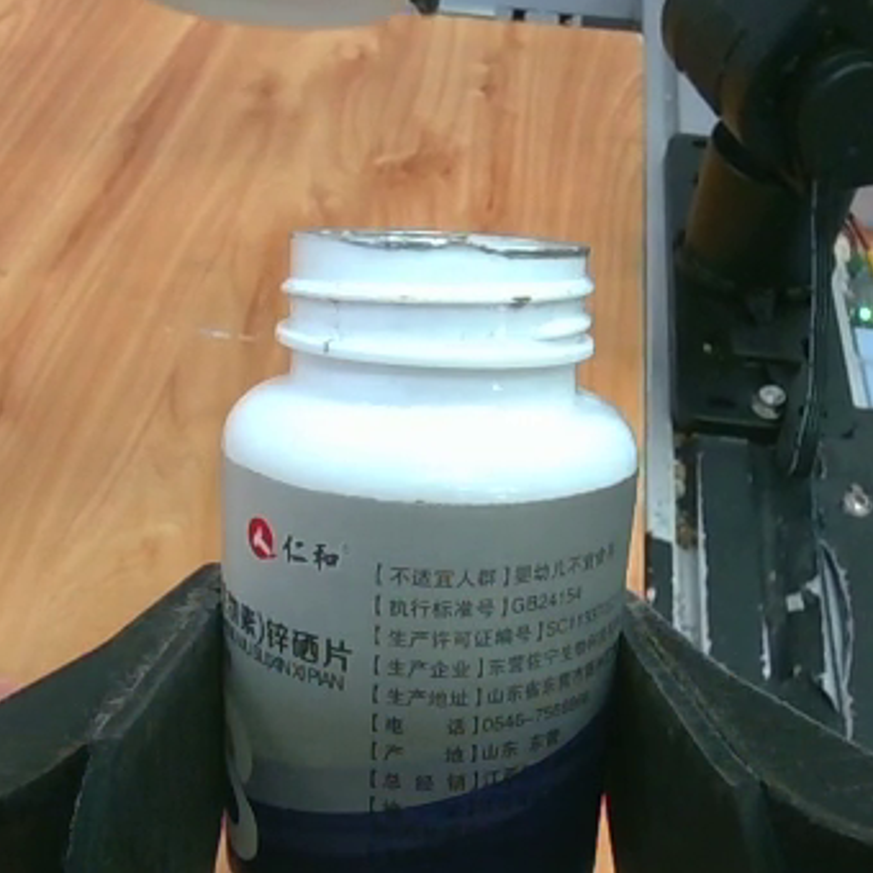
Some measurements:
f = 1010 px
How far the fingers are from the white pill bottle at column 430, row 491 (cm)? Just the number.
5.3
